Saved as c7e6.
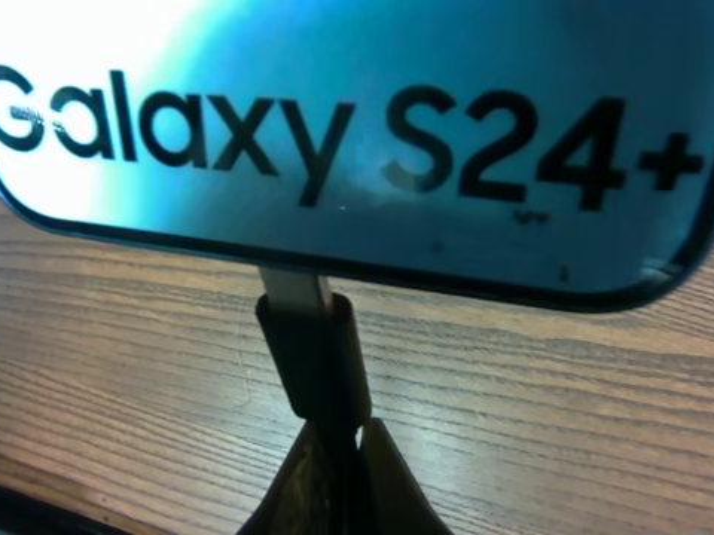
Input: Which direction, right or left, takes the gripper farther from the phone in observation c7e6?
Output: left
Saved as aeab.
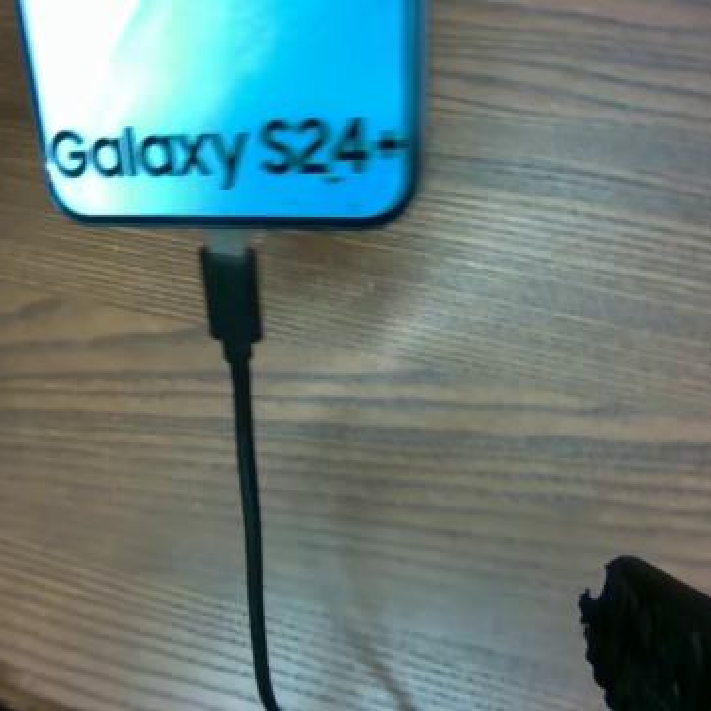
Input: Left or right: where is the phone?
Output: left
